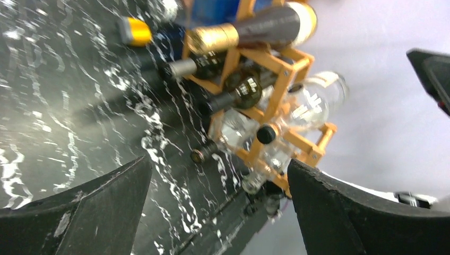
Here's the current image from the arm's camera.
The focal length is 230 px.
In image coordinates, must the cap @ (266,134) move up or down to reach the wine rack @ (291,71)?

Up

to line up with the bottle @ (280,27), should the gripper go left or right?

Right

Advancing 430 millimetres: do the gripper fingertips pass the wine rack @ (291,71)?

Yes

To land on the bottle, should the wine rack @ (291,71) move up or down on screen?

Up

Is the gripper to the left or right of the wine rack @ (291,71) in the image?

Left

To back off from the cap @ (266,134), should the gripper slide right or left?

Left

